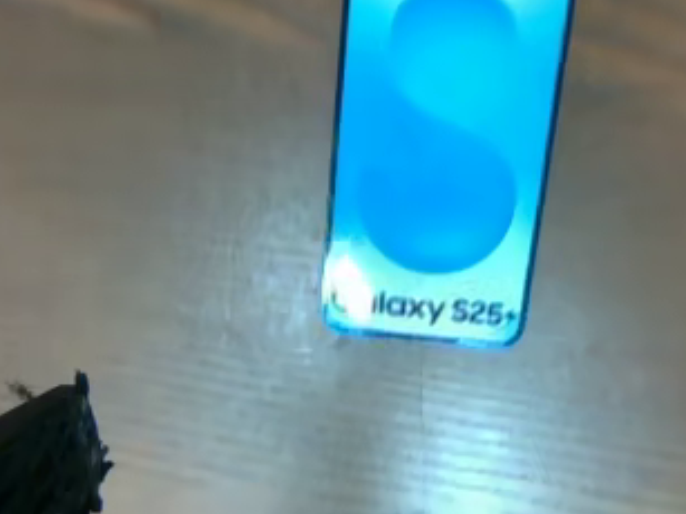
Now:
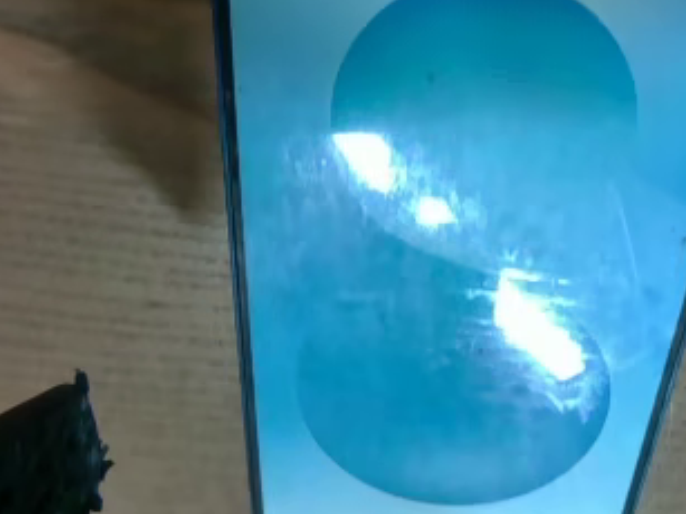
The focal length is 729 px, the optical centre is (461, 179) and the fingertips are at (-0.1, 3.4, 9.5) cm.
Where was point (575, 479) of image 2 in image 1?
[497, 259]
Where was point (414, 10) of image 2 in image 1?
out of view
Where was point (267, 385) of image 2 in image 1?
[343, 185]
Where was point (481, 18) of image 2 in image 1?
[451, 2]
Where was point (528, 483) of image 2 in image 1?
[473, 257]
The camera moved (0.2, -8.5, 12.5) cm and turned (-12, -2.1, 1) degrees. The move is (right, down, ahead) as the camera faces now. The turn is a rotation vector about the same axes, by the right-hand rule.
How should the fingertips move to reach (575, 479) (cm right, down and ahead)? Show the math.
Same point in image 1: (497, 259)
Lens distortion: small
Corrected for the turn = (497, 259) rotated by (12, 2.1, -1) degrees = (524, 105)
Disparity in y = 105 - 479 = -374 px
Pixels from centre = 105 - 179 = -74 px
Depth = (focal length * move down - pixels from centre * move ahead) / disparity = (729 * (-8.5) - (-74) * 12.5) / (-374) = (-6196.5 - (-925)) / (-374) = -5271.5 / (-374) = 14.1 cm
Right of the camera = (x - centre x) * depth / focal length = (575 - 461) * 14.1 / 729 = 2.2 cm
Down from the camera = (y - centre y) * depth / focal length = (479 - 179) * 14.1 / 729 = 5.8 cm
Offset = (right, down, depth) - fingertips = (2.2, 5.8, 14.1) - (-0.1, 3.4, 9.5) = (2.3, 2.4, 4.6) cm
Between the fingers? no
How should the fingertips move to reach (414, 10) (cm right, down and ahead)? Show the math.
Same point in image 1: out of view, so can't triangulate
Estimated depth ~ 9.6 cm
Right of the camera = (x - centre x) * depth / focal length = (414 - 461) * 9.6 / 729 = -0.6 cm
Down from the camera = (y - centre y) * depth / focal length = (10 - 179) * 9.6 / 729 = -2.2 cm
Offset = (right, down, depth) - fingertips = (-0.6, -2.2, 9.6) - (-0.1, 3.4, 9.5) = (-0.5, -5.6, 0.1) cm
Between the fingers? no
